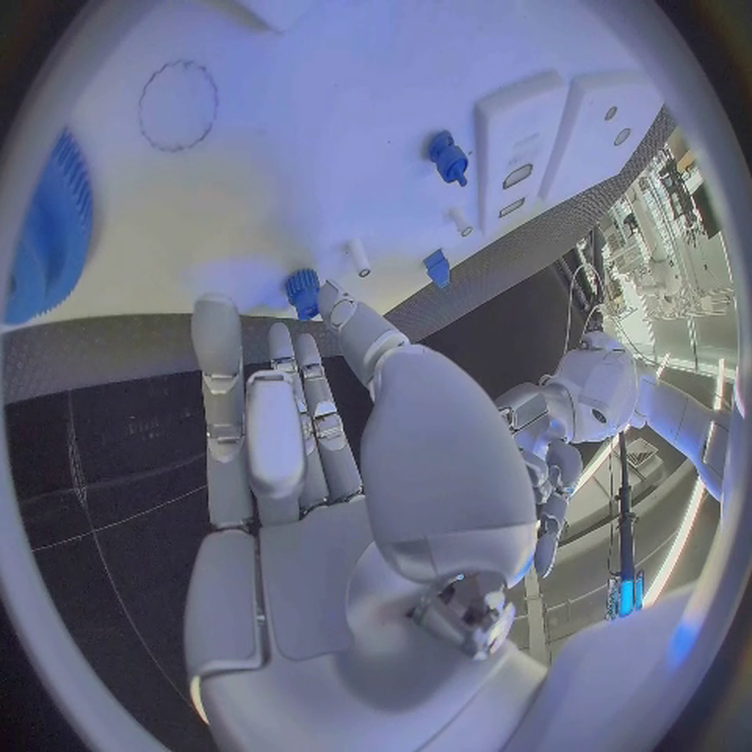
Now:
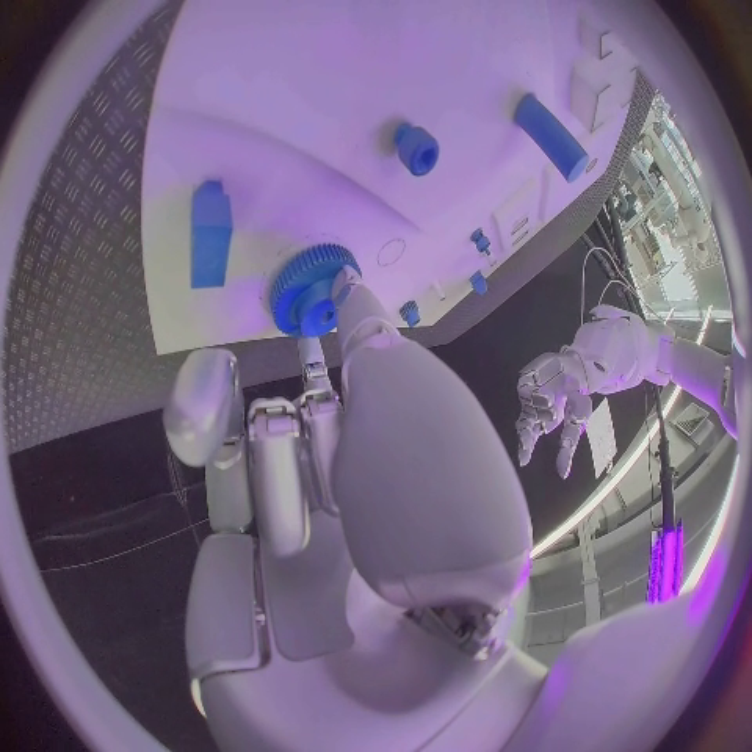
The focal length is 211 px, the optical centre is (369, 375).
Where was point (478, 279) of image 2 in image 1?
[438, 262]
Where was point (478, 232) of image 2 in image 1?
[445, 139]
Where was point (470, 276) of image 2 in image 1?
[427, 256]
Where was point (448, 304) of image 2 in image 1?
[390, 297]
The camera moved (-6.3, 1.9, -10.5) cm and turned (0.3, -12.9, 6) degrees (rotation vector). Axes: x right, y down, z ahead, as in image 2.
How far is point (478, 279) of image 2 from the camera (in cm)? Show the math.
Same point in image 1: (438, 262)
Lens distortion: too large to triangulate
Estimated depth ≈ 25.8 cm
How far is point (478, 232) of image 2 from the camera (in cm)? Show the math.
Same point in image 1: (445, 139)
Lens distortion: too large to triangulate
Estimated depth ≈ 16.6 cm
